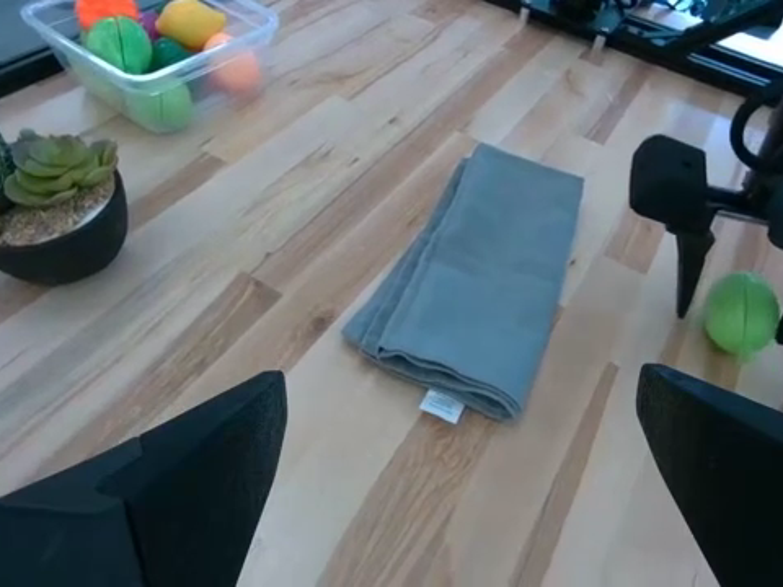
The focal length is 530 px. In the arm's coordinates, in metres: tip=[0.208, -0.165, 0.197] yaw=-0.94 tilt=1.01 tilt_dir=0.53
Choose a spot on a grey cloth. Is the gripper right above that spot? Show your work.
Grey cloth: pixel (451, 326)
Where the gripper would land: (369, 579)
Error right in the picture ≈ 0.047 m
Error up in the picture ≈ 0.150 m
Picture right, in the arm's axes = (cos(yaw), sin(yaw)) = (cos(-0.94), sin(-0.94)) = (0.590, -0.808)
Picture up, in the arm's axes = (-sin(yaw), cos(yaw)) = (0.808, 0.590)
Move = error right × picture right + error up × picture up = 0.047 × (0.590, -0.808) + 0.150 × (0.808, 0.590) = (0.149, 0.051) m
Target = tip + move = (0.208, -0.165) + (0.149, 0.051) = (0.357, -0.114) m
Distance to move = √(0.149² + 0.051²) = 0.157 m
Lined up (within 0.02 m)? 0.157 ≥ 0.02, so no
